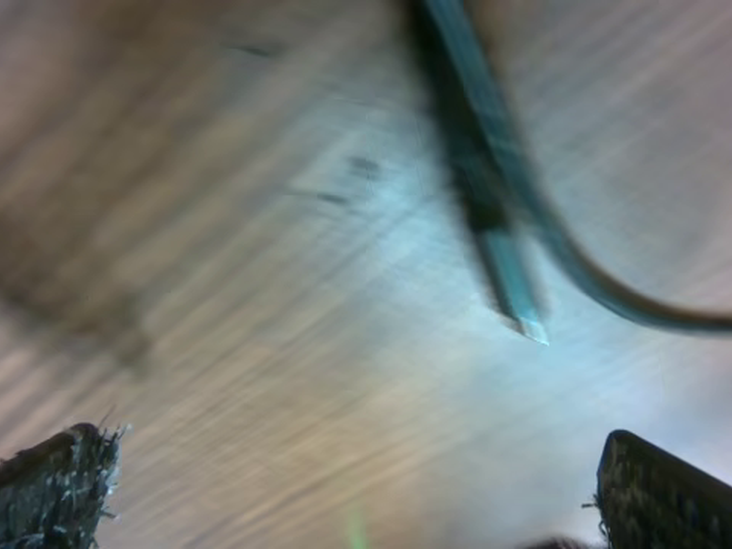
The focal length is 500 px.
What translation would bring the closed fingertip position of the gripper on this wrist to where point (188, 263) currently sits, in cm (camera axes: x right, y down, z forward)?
(-3.3, -3.7, 0.0)

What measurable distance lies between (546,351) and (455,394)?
3.0 centimetres

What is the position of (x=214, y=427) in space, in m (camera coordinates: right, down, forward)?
(-0.043, 0.044, 0.140)

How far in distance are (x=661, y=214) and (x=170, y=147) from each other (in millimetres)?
103

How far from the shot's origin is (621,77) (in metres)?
0.084

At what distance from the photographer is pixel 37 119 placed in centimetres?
7.0

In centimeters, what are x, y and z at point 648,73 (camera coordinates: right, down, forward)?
(4.9, -3.4, 8.4)

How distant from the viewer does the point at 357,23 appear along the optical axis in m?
0.070

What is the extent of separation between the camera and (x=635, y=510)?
0.272 feet

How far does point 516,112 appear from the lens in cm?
8.5

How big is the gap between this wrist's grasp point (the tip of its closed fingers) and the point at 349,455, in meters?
0.079

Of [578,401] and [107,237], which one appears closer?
[107,237]

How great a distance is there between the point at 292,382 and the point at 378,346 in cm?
2.5

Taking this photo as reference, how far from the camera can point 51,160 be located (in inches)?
2.95

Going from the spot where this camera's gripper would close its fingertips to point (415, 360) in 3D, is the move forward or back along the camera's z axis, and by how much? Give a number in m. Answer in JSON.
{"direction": "forward", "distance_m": 0.039}

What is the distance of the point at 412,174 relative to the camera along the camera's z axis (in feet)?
0.295

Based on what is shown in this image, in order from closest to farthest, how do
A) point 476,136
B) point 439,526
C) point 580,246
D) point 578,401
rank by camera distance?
1. point 476,136
2. point 580,246
3. point 578,401
4. point 439,526

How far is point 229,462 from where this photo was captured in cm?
15.7

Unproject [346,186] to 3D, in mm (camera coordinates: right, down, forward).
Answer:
(-3, -16, 89)

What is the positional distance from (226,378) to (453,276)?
0.203 ft

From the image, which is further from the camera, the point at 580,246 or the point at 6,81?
the point at 580,246

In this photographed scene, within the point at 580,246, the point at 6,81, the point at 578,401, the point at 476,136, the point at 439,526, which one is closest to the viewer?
the point at 6,81

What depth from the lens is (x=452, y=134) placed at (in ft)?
0.280

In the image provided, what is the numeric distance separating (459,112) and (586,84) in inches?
0.88

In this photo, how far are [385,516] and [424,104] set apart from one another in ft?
0.647

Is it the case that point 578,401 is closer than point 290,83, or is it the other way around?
point 290,83

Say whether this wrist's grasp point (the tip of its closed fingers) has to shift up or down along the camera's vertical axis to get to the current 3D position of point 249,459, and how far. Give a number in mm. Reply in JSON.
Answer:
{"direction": "down", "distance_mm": 25}
